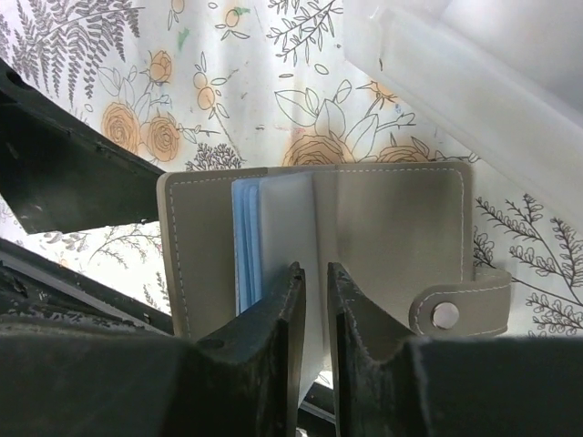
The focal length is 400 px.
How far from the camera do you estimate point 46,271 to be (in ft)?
1.16

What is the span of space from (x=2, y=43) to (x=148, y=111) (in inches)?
6.92

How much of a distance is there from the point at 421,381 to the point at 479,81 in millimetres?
95

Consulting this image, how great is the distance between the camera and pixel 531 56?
12.5cm

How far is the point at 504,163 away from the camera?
0.11 m

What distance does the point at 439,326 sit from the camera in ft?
0.43

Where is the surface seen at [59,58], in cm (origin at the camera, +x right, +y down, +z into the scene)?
(-15.8, -11.0, 28.0)

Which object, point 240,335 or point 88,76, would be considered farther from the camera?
point 88,76

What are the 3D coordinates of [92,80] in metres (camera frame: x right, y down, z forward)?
(-0.129, -0.090, 0.265)

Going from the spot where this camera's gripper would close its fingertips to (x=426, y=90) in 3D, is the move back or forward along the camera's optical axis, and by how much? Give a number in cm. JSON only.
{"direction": "back", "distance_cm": 3.4}

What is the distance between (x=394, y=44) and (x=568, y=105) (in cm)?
6.3

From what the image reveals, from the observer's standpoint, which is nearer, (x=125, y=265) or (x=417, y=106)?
(x=417, y=106)

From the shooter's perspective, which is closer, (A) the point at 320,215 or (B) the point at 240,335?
(B) the point at 240,335

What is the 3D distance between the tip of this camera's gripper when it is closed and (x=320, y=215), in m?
0.03

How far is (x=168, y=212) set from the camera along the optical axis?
13.3cm

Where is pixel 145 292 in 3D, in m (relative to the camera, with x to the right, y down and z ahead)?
(-0.099, 0.051, 0.275)

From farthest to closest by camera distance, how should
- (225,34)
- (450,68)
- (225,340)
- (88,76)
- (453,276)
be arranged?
(88,76) → (225,34) → (453,276) → (450,68) → (225,340)

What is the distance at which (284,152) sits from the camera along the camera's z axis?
19.1 cm

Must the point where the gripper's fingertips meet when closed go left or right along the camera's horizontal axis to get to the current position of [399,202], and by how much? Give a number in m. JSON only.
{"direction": "right", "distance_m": 0.035}

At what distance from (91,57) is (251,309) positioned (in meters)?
0.24

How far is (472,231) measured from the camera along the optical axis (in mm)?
145

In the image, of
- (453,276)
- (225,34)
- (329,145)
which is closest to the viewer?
(453,276)

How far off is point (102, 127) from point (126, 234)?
2.84 inches

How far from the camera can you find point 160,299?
0.27m

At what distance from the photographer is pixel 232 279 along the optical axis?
0.473 feet

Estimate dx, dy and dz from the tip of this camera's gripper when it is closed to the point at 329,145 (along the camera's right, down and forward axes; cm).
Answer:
(0.8, -5.3, 2.8)

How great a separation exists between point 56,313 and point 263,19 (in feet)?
0.49
